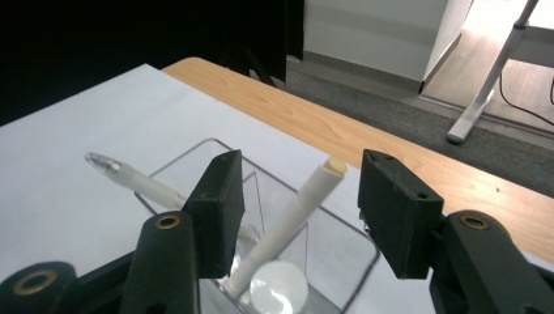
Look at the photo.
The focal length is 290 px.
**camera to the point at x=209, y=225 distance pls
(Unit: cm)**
Somewhere near 7.2 cm.

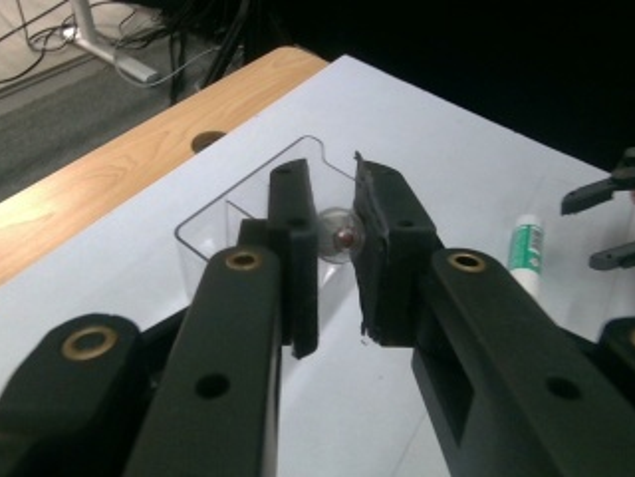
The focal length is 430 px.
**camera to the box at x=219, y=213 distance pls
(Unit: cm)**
Somewhere near 26.5 cm.

